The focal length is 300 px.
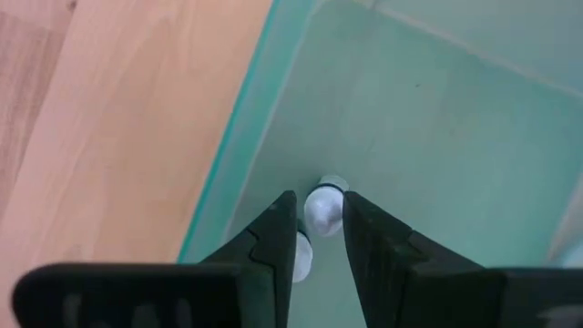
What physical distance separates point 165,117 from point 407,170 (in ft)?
0.414

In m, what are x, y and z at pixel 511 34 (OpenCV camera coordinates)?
(0.115, -0.068, 0.154)

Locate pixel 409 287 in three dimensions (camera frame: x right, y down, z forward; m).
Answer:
(0.025, 0.026, 0.062)

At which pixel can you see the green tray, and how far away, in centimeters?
[383,83], 15.2 centimeters

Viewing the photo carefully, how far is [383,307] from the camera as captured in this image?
0.074m

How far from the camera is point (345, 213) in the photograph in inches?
4.06

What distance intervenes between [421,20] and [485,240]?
122 mm

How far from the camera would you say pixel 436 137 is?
155 millimetres

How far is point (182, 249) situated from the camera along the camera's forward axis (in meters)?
0.150

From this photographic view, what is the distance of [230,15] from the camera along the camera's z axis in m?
0.145

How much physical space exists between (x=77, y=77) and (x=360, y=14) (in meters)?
0.143

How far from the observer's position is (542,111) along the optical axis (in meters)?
0.157

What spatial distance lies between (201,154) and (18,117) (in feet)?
0.294

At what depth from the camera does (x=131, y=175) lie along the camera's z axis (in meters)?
0.147

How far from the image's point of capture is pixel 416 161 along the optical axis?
0.155 metres
